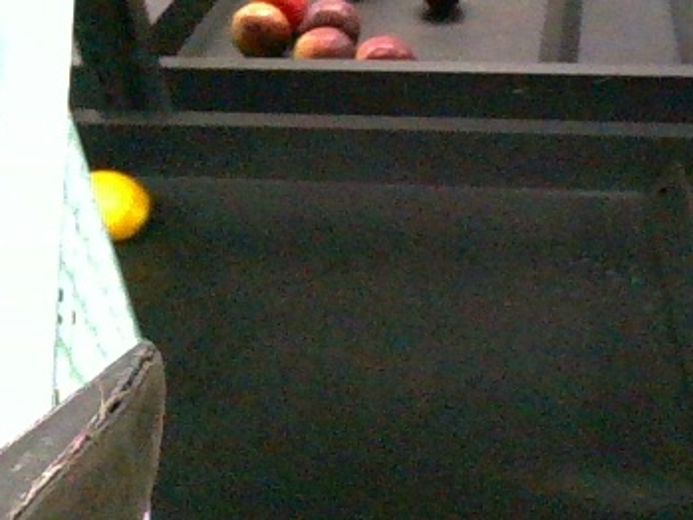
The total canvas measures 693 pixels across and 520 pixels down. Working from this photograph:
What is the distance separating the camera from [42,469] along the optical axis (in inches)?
3.14

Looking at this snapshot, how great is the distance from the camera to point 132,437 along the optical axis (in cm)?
9.4

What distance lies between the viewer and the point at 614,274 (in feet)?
2.265

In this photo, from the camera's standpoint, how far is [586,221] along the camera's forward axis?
754mm

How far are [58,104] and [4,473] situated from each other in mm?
154

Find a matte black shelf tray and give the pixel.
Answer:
(443, 310)

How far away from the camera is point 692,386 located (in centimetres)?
56.2

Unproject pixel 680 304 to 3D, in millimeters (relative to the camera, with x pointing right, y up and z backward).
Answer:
(271, -37, -624)

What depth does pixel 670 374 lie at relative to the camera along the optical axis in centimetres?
59.4

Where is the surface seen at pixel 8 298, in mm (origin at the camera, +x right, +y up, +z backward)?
(-69, -8, -171)

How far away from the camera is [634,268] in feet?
2.277

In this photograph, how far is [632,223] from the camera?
2.434 ft
